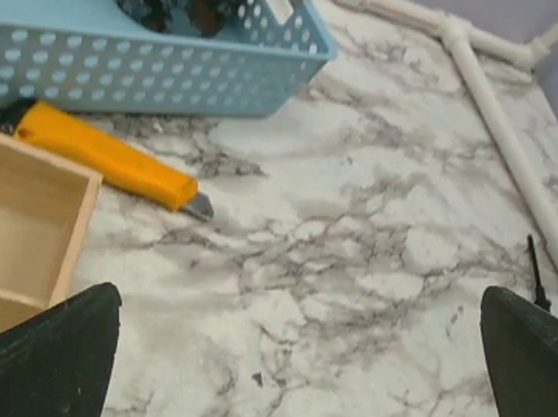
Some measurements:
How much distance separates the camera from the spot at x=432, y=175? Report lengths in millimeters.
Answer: 618mm
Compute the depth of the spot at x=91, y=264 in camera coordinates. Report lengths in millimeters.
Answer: 366mm
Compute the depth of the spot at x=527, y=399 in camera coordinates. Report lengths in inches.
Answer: 4.4in
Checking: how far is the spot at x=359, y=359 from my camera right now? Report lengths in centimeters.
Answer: 43.3cm
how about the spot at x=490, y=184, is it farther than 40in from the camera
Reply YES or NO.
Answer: NO
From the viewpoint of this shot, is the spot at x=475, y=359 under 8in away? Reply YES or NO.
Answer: NO
